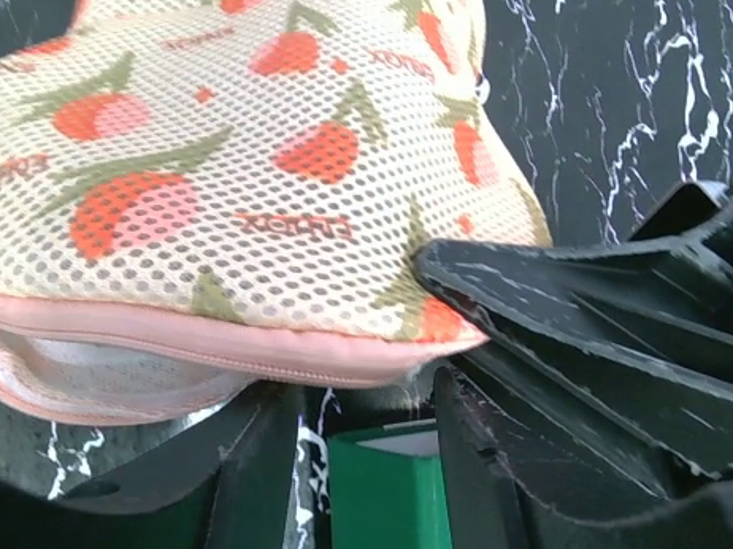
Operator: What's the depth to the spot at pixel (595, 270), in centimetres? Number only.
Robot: 14.8
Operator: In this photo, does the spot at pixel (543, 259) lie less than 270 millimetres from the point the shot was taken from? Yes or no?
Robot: Yes.
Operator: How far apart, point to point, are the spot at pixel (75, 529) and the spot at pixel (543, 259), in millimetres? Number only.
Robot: 118
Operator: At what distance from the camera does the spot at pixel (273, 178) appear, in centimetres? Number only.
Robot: 12.9
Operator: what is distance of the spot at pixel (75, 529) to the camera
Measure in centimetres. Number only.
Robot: 4.3
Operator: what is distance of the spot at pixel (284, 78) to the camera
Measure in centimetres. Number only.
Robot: 14.7
